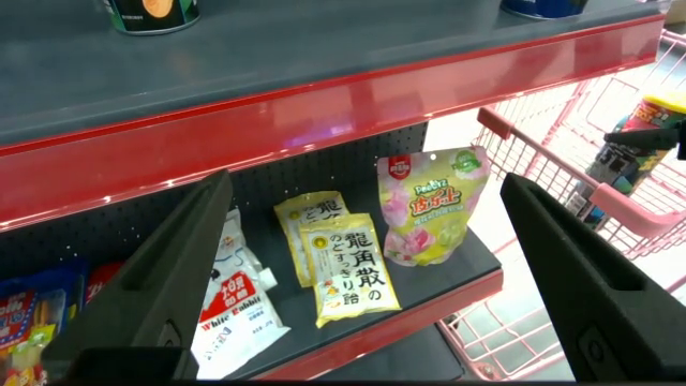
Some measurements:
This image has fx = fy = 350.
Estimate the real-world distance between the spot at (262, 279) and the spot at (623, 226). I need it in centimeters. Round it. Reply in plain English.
Straight-line distance, the spot at (262, 279) to the spot at (623, 226): 52 centimeters.
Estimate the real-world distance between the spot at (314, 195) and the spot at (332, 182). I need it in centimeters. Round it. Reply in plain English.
Straight-line distance, the spot at (314, 195) to the spot at (332, 182): 5 centimeters.
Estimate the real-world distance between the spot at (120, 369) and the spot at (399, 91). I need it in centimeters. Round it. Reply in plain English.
Straight-line distance, the spot at (120, 369) to the spot at (399, 91): 22 centimeters.
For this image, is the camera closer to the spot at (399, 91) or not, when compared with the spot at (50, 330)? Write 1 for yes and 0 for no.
1
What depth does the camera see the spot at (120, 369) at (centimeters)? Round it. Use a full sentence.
The distance from the camera to the spot at (120, 369) is 6 centimeters.
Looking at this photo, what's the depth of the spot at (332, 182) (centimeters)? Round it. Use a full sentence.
The camera is separated from the spot at (332, 182) by 73 centimeters.
